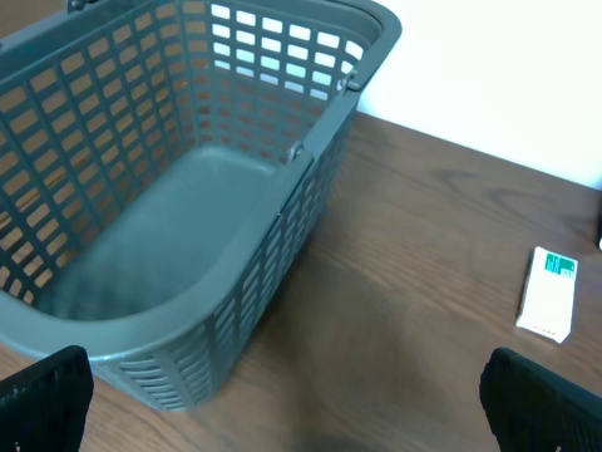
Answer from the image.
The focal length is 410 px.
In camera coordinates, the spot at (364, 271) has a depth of 54 centimetres.
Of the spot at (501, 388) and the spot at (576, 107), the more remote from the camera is the spot at (576, 107).
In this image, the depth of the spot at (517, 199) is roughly 65 centimetres.
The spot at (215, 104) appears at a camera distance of 60 centimetres.
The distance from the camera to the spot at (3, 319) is 18 centimetres.
